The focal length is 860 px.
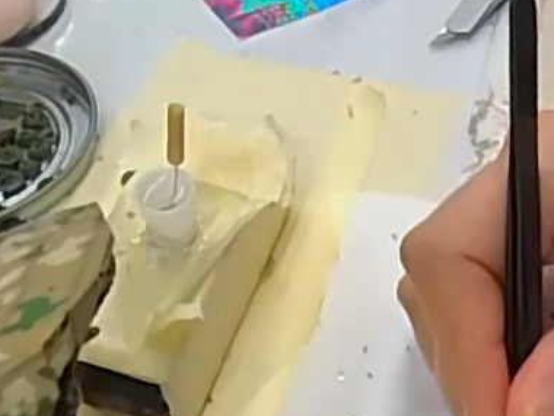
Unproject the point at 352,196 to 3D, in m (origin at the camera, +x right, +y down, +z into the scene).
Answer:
(0.024, -0.004, 0.271)

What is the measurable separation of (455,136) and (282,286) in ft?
0.261

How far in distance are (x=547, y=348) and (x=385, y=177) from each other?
114 millimetres

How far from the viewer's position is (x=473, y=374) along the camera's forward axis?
6.78 inches

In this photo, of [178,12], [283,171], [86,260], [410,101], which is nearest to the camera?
[86,260]

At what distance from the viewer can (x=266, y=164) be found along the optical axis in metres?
0.235

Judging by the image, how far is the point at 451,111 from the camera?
0.953 feet

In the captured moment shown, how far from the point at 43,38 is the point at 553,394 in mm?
243

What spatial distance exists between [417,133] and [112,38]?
0.412 feet

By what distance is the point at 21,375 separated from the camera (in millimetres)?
111

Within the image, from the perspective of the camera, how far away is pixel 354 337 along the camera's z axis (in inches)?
9.34

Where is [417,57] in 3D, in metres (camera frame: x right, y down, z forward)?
(0.052, -0.055, 0.308)

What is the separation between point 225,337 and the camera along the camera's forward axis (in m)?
0.241

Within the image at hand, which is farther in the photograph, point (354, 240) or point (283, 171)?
point (354, 240)

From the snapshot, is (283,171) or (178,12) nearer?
(283,171)

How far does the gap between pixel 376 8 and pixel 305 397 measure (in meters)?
0.164

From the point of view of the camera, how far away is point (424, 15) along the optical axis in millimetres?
321

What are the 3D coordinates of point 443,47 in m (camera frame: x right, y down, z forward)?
(0.062, -0.059, 0.309)

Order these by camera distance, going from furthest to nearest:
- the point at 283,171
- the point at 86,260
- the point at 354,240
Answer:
the point at 354,240 > the point at 283,171 > the point at 86,260

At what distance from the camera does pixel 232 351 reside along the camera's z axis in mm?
239

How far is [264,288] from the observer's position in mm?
251

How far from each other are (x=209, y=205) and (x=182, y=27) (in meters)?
0.121

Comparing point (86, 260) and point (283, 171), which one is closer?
point (86, 260)
